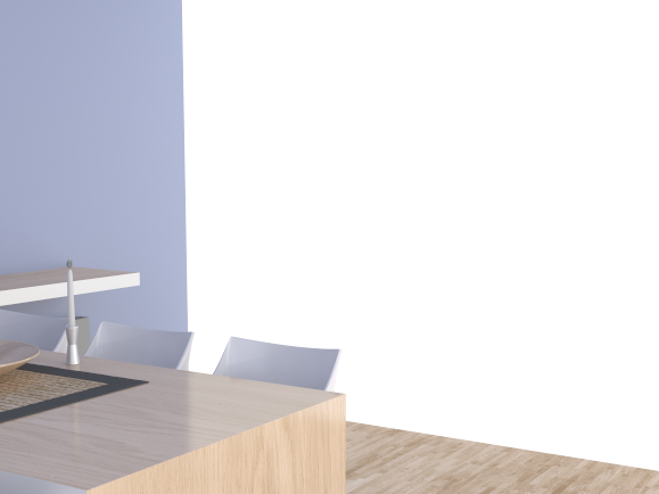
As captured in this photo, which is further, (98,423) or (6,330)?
(6,330)

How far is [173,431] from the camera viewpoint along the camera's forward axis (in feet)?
8.10

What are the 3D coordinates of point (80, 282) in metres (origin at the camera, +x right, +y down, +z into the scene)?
(-1.11, 0.16, 4.54)

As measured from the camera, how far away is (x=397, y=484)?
428 cm

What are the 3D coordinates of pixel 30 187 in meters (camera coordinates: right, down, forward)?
(-1.42, -0.28, 4.87)

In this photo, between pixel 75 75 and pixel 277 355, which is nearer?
pixel 277 355

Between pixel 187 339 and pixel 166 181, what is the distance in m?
2.32

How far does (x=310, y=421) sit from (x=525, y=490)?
1812 mm

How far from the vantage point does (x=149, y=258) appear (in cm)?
558

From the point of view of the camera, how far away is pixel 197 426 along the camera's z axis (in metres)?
2.52

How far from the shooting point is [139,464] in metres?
2.20

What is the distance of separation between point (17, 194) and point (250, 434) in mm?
2732

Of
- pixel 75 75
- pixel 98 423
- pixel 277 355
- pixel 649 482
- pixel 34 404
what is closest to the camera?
pixel 98 423

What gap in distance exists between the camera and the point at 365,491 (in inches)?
165

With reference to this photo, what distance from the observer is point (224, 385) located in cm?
298

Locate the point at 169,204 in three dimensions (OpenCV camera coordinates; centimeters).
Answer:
(-90, -24, 570)

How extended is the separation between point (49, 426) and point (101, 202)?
2.86 meters

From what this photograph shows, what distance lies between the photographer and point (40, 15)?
4.88m

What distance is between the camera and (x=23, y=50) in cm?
480

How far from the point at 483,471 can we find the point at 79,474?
2668 millimetres

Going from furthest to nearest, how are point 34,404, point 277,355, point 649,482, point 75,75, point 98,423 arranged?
point 75,75 → point 649,482 → point 277,355 → point 34,404 → point 98,423

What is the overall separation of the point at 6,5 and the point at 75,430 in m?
2.85

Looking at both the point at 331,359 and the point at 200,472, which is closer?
the point at 200,472
